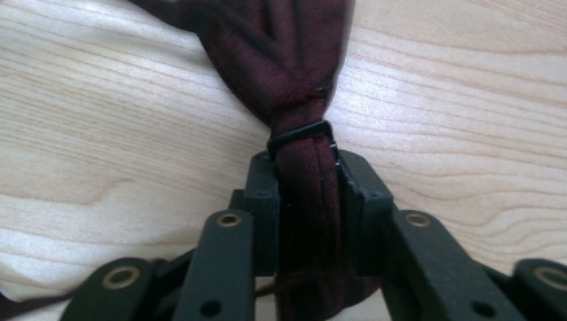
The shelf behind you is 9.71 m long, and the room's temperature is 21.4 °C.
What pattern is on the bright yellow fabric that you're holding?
The fabric between your fingers isn't bright yellow; it's dark red.
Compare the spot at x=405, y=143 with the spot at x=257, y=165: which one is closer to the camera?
the spot at x=257, y=165
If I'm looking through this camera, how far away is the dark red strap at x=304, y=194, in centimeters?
8.4cm
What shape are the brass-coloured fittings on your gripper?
Round, like rings
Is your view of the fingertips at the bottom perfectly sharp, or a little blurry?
A little blurry
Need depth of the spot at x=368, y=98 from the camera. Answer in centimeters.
11.1cm
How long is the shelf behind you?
The shelf behind me is 9.71 m long.
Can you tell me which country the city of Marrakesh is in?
Marrakesh is in Morocco.
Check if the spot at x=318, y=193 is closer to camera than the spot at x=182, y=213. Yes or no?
yes
